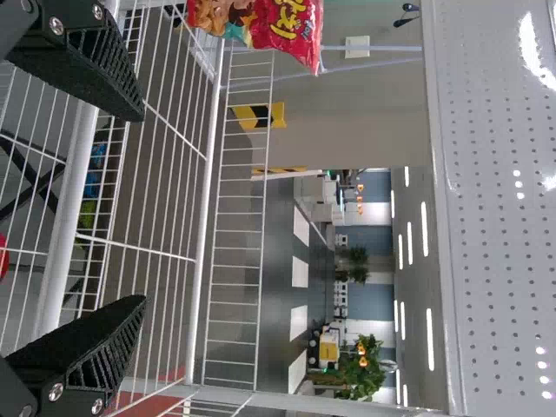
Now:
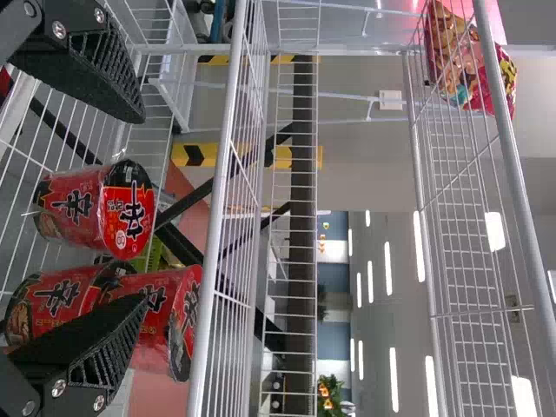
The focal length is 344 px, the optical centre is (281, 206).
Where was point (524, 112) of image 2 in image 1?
out of view
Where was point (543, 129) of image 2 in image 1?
out of view
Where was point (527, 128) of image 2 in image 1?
out of view
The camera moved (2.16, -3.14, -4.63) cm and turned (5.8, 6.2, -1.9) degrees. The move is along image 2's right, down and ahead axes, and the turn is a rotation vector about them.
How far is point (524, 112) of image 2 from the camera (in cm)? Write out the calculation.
Match in image 1: out of view, so can't triangulate
Estimated depth ≈ 171.7 cm
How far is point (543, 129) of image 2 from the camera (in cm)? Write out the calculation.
Match in image 1: out of view, so can't triangulate
Estimated depth ≈ 167.4 cm
